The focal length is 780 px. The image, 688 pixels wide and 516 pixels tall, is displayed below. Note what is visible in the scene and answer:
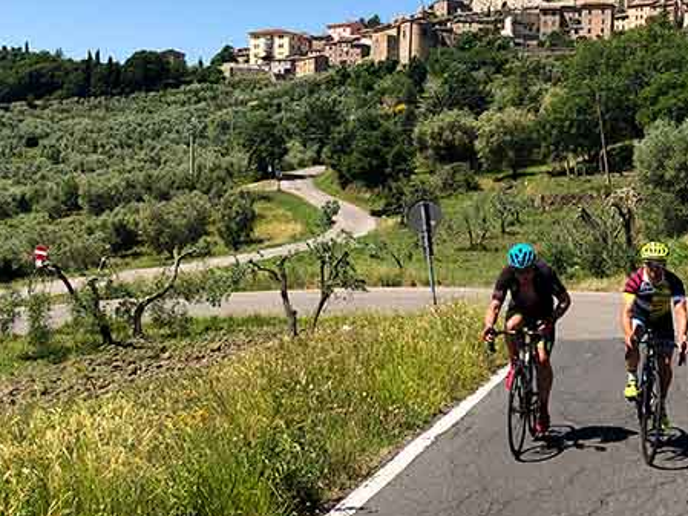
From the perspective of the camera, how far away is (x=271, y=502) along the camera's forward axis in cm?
499

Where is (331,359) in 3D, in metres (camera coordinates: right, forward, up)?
(-0.13, 9.23, -1.18)

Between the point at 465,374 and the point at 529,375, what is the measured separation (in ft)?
9.77

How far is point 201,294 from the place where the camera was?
92.2 ft

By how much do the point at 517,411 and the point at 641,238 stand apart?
37.2 meters

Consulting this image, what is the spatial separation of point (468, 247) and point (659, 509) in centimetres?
4493

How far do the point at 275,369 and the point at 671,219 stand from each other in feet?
131

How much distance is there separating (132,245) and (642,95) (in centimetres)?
5145

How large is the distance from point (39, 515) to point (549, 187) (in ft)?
223

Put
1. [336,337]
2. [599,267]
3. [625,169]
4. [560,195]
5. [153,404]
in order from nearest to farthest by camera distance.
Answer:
[153,404]
[336,337]
[599,267]
[560,195]
[625,169]

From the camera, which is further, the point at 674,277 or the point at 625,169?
the point at 625,169

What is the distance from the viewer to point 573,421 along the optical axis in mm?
7927

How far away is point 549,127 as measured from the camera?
77.9 metres

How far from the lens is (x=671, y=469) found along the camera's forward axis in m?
6.13

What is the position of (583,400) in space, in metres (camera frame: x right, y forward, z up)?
(2.81, 9.06, -1.67)

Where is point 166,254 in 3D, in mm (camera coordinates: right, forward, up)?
(-12623, 56818, 255)

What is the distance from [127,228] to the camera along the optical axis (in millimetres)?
59705

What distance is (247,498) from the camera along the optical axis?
489cm

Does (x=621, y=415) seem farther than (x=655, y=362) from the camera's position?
Yes

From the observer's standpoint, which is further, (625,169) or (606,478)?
(625,169)

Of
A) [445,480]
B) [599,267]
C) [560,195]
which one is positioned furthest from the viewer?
[560,195]

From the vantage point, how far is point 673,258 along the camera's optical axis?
33.3 m

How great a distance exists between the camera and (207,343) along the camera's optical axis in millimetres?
23290
